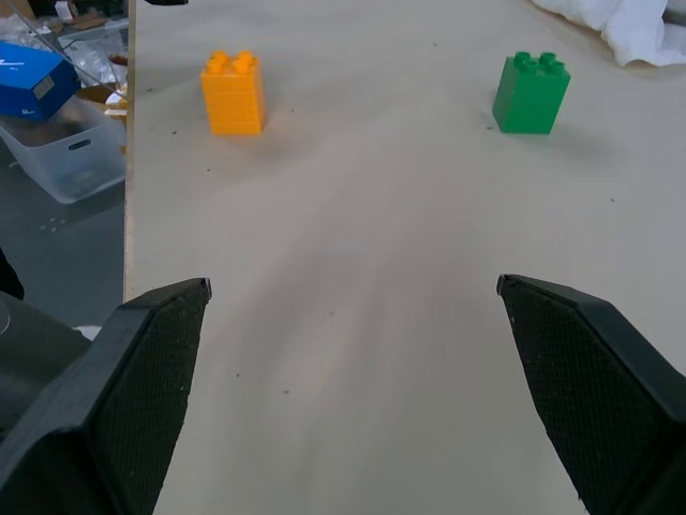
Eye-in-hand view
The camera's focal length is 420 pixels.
1. If sunlight bounced off a mirror at the orange cube seen at <234, 94> and landed on the green cube seen at <530, 92>, which way in the frame would the reflected light travel, left or right?
Right.
2. If someone at the camera is told to take the leftmost of the two, which do they pick, the green cube seen at <530, 92> or the orange cube seen at <234, 94>?
The orange cube.
